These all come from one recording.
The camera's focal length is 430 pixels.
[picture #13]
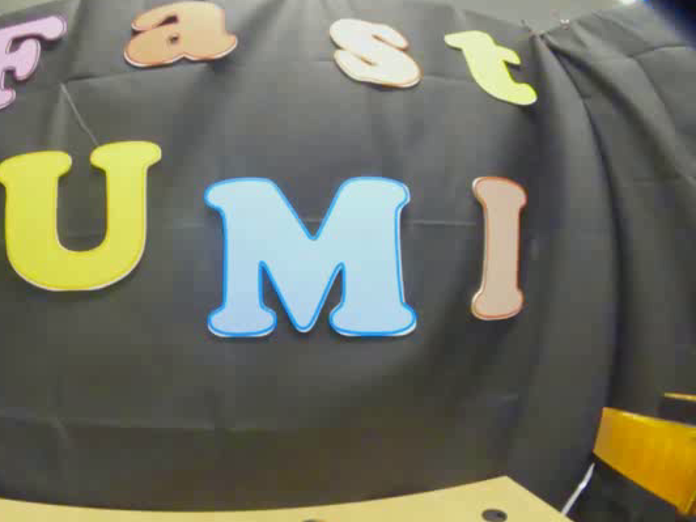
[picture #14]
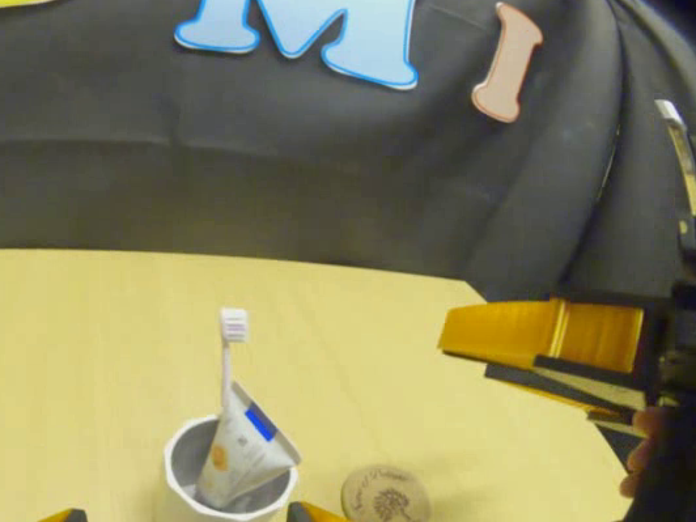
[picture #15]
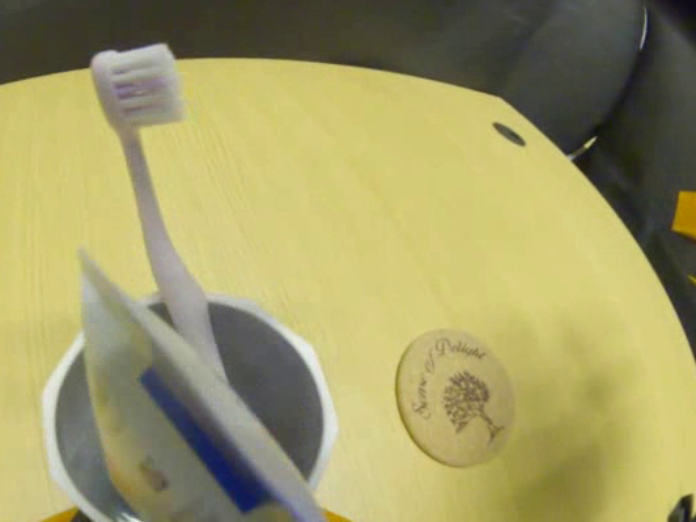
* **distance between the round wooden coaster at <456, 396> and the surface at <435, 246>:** 5.7 inches.
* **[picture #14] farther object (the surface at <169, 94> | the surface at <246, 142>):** The surface at <246, 142>.
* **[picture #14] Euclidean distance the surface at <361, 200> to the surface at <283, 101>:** 9.8 inches.
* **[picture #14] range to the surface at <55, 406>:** 11.2 inches.
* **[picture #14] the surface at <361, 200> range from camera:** 30.6 inches.
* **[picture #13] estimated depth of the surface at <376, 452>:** 30.6 inches.
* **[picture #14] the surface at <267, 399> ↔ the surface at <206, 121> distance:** 18.7 inches.
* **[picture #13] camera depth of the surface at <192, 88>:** 32.1 inches.
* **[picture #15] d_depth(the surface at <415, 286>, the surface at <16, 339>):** 5.5 inches.
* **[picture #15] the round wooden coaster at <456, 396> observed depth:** 10.5 inches.
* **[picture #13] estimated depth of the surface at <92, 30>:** 30.8 inches.
